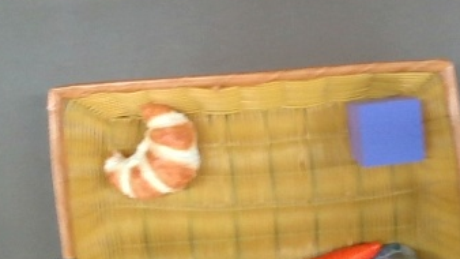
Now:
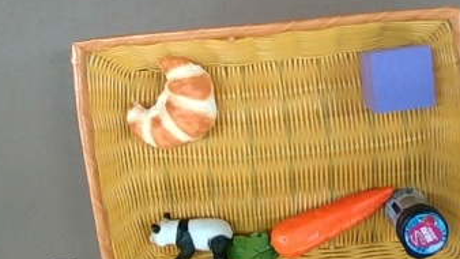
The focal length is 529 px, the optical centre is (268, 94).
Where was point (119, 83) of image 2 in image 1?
[97, 130]
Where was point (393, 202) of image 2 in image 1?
[381, 258]
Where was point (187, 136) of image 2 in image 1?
[167, 188]
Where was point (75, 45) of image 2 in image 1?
[53, 91]
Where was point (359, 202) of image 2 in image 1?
[346, 258]
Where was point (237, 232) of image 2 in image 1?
out of view
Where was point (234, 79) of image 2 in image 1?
[218, 128]
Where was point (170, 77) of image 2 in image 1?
[152, 125]
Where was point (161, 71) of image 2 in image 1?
[142, 119]
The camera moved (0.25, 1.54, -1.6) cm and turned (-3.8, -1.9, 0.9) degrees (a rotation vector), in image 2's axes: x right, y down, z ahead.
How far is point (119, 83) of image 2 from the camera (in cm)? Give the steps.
Match in image 1: (97, 130)
Lens distortion: small
Corrected for the turn = (97, 130) rotated by (3.8, 1.9, -0.9) degrees = (117, 97)
Shift in y = 97 - 83 = 14 px
Pixels from centre = 97 - 94 = 3 px
Depth = (focal length · move down - pixels from centre · move ahead) / shift = (529 · 1.54 - 3 · (-1.6)) / 14 = (814.66 - (-4.8)) / 14 = 819.46 / 14 = 58.5 cm
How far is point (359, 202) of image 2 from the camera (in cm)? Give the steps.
Match in image 1: (346, 258)
Lens distortion: small
Corrected for the turn = (346, 258) rotated by (3.8, 1.9, -0.9) degrees = (365, 220)
Shift in y = 220 - 202 = 18 px
Pixels from centre = 220 - 94 = 126 px
Depth = (focal length · move down - pixels from centre · move ahead) / shift = (529 · 1.54 - 126 · (-1.6)) / 18 = (814.66 - (-201.6)) / 18 = 1016.26 / 18 = 56.5 cm
